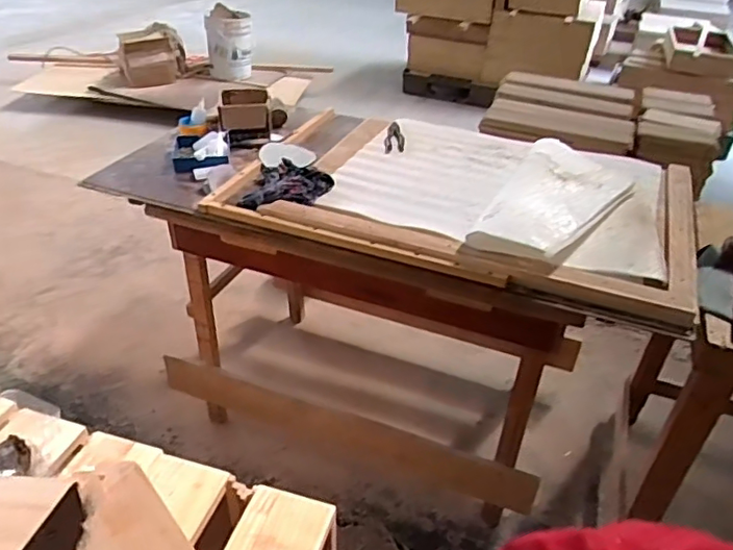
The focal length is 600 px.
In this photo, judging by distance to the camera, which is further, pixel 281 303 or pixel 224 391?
pixel 281 303

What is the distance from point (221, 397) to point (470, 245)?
91.4cm

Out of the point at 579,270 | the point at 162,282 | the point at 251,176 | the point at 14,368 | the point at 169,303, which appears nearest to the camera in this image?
the point at 579,270

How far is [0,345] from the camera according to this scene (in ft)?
6.60

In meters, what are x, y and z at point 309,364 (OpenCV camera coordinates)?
(-0.206, 0.324, 2.181)

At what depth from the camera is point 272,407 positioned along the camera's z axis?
1.66 m

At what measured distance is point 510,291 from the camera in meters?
1.15

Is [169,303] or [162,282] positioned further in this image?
[162,282]

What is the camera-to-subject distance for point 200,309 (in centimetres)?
156.7

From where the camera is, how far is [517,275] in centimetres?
114.5

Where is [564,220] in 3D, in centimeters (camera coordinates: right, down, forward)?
(39.8, -11.0, 120.3)

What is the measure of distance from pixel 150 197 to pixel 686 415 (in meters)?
1.23

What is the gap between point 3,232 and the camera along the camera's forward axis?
8.338ft

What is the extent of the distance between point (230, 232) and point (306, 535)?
81.6cm

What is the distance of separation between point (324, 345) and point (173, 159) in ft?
3.15

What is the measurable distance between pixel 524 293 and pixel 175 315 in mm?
1333

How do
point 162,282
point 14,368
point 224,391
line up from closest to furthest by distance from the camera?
point 224,391
point 14,368
point 162,282

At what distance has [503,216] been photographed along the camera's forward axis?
1.21 meters

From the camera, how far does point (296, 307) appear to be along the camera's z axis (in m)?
2.19

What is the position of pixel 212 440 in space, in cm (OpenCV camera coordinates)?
(-44.0, 47.3, 171.7)

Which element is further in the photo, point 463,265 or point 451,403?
point 451,403

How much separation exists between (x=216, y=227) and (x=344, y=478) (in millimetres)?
762

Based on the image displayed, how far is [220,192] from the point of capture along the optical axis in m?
1.37
